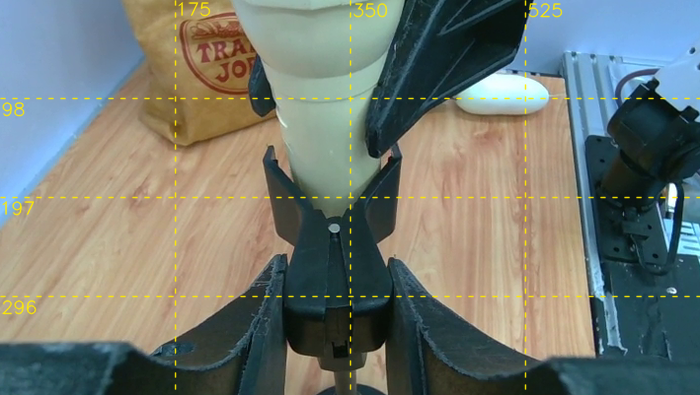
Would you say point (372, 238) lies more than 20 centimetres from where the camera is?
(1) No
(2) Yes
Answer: 1
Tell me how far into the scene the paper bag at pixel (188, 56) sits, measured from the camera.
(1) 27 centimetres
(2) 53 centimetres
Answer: 2
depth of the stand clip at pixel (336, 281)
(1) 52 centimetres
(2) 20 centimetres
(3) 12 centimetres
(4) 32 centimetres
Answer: 3
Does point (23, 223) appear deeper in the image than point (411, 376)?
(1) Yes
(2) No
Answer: 1
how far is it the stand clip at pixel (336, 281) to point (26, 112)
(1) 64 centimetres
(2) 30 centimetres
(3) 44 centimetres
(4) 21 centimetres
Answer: 1
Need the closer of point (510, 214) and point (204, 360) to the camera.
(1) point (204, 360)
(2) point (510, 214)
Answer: 1
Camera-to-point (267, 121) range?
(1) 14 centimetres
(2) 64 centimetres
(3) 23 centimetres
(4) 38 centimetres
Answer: 2
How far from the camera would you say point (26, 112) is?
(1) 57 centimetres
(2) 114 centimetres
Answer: 1
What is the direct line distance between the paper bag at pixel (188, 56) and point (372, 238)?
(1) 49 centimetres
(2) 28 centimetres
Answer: 1
